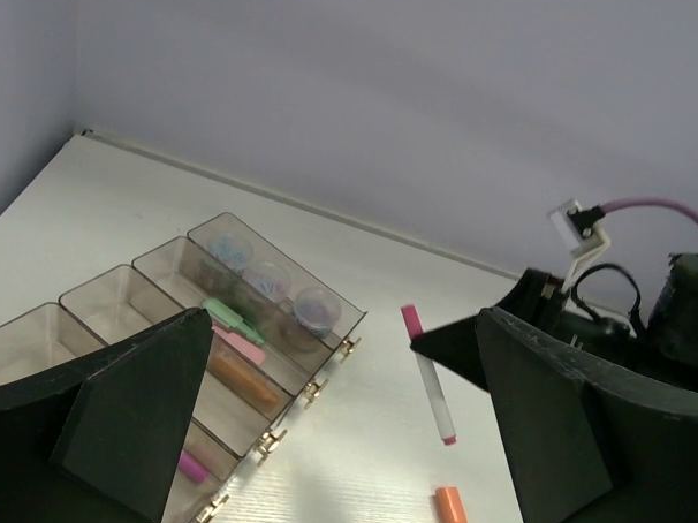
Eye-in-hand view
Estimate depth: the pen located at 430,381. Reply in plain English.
Its depth is about 14.0 inches.
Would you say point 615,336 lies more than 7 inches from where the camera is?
yes
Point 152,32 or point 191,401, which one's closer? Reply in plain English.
It looks like point 191,401 is nearer.
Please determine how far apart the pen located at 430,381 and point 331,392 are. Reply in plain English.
Roughly 7.7 inches.
